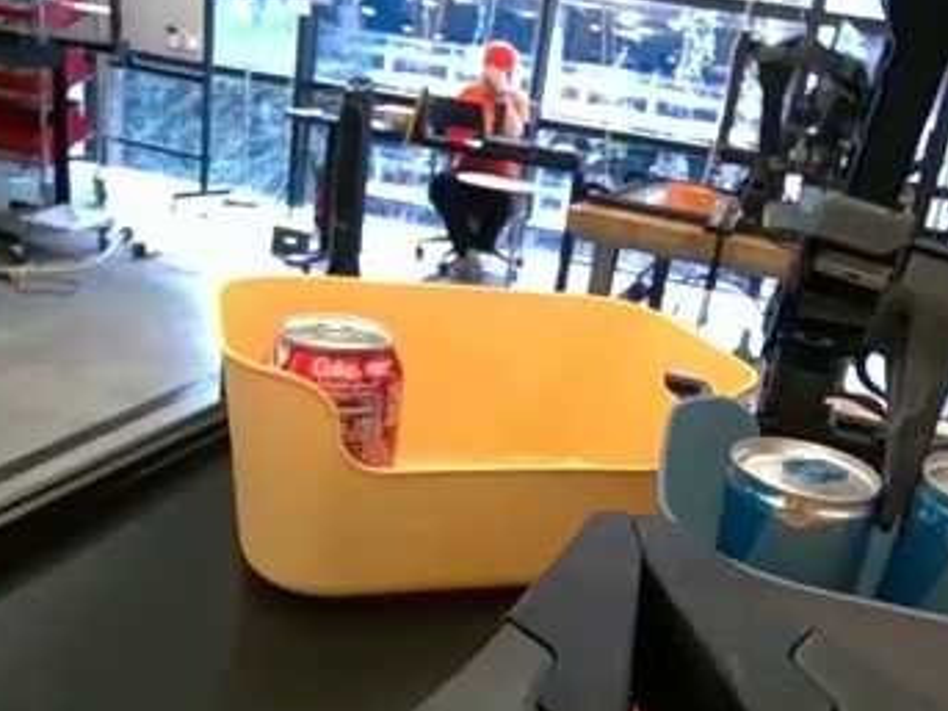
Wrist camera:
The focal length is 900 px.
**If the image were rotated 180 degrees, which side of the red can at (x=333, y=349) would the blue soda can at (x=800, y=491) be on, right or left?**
Left.

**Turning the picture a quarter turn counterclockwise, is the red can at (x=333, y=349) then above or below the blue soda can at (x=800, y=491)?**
Below.

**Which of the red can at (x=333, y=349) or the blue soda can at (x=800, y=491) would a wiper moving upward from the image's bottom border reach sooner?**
The blue soda can.

